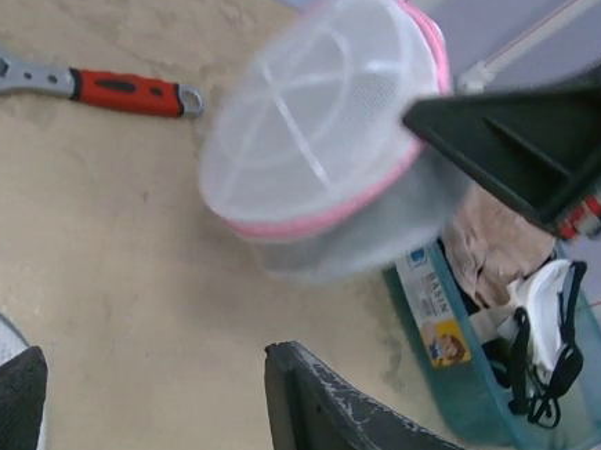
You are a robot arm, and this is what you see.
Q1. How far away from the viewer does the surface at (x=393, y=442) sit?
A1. Maybe 9.0cm.

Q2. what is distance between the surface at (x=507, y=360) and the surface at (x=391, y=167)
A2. The distance is about 36.6cm.

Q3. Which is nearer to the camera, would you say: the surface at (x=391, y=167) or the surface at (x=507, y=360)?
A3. The surface at (x=391, y=167), it seems.

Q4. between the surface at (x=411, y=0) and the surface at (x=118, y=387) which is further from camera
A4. The farther one is the surface at (x=411, y=0).

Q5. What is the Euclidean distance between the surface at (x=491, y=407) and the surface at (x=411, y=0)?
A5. Approximately 36.5cm.

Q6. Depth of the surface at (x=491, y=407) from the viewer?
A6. Roughly 56.5cm.

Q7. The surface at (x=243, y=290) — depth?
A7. Estimated at 51.8cm.

